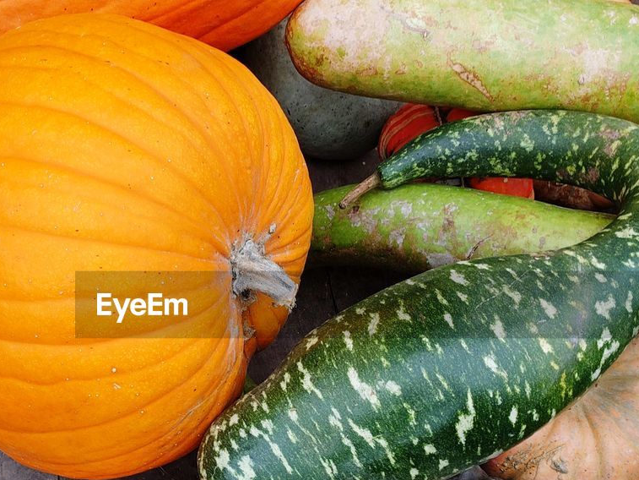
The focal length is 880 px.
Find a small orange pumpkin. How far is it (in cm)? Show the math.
Location: (105, 206)
Opposite edges: (62, 472), (140, 24)
Span in the image = √((140 − 62)² + (472 − 24)²) = 455 px
Real span ≈ 26.4 cm
Distance = focal length × real span ÷ span in the image = 880 × 26.4 ÷ 455 = 51.1 cm
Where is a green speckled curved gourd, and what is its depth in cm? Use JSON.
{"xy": [459, 331], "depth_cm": 51.4}
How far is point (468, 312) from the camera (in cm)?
51.8
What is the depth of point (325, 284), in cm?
75.2
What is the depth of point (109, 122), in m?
0.500
